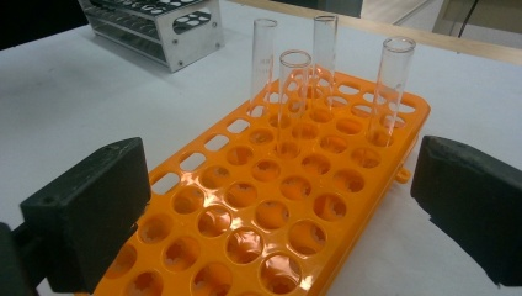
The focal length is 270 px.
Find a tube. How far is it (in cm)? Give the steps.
Pixel: (398, 46)
Edge pixels: (375, 87), (401, 94)
Span in the image = √((401 - 375)² + (94 - 87)²) = 27 px
Physical span ≈ 1.4 cm
Depth = focal length × physical span / span in the image = 270 × 1.4 / 27 = 14.0 cm
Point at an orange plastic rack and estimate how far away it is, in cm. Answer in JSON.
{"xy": [252, 225], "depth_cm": 14.1}
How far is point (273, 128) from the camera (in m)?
0.20
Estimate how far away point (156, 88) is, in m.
0.34
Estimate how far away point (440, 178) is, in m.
0.07
